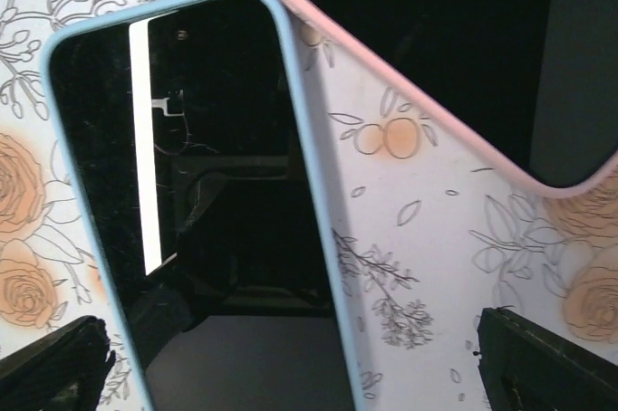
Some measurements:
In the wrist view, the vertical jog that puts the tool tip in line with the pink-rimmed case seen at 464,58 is 60 mm up.
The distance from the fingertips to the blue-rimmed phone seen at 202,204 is 54 mm.
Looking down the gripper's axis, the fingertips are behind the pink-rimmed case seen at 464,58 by 48 mm.
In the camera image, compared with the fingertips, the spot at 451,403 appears lower.
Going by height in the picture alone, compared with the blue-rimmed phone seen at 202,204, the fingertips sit lower.
